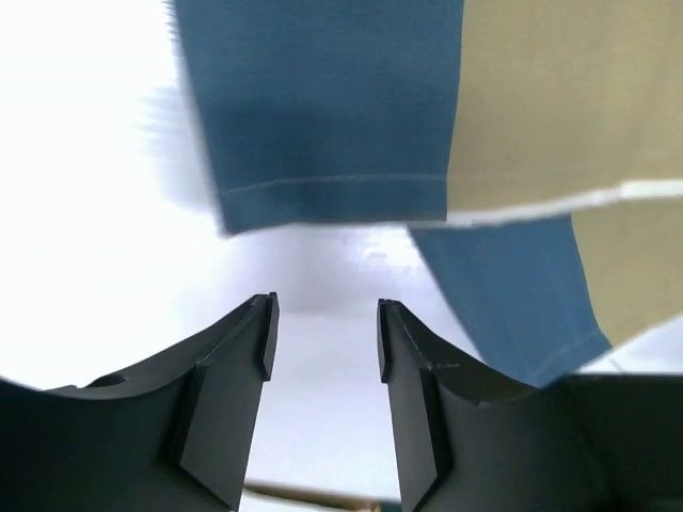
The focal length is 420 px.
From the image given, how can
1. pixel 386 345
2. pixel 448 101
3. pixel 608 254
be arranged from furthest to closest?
pixel 608 254, pixel 448 101, pixel 386 345

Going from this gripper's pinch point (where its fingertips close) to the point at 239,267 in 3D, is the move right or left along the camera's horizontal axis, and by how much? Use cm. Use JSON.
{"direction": "left", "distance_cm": 3.9}

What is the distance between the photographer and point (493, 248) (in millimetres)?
205

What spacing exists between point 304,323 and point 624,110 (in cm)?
17.2

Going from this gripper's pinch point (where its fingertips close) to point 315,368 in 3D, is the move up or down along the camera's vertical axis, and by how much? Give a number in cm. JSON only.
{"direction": "down", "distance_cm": 4.2}

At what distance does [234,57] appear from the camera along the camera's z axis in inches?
5.36

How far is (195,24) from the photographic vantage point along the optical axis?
0.131m

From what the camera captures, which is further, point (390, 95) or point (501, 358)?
point (501, 358)

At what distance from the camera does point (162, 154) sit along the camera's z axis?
0.505ft

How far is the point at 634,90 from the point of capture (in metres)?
0.173

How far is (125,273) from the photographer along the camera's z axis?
0.581ft

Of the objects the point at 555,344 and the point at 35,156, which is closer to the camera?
the point at 35,156

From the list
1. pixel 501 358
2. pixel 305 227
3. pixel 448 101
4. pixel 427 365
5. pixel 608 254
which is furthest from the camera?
pixel 501 358

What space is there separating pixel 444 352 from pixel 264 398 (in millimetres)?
164

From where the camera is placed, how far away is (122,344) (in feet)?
0.643

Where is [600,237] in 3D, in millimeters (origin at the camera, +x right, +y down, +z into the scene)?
(133, -12, 214)

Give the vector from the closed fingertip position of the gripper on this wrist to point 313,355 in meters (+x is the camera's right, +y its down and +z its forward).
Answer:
(-0.009, 0.034, 0.072)

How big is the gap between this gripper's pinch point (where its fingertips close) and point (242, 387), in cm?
4.6

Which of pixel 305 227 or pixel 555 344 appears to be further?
pixel 555 344

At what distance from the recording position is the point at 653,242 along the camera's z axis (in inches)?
8.82

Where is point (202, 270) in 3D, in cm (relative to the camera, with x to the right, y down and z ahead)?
(-6.1, 0.5, 18.3)

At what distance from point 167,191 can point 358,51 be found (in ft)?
0.288

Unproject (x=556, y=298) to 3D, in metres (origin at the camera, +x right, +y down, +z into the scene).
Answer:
(0.120, 0.021, 0.232)

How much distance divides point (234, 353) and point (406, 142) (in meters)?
0.104

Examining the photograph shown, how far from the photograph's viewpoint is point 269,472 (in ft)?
0.890

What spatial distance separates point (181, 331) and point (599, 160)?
0.685 ft

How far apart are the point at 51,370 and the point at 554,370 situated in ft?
0.935
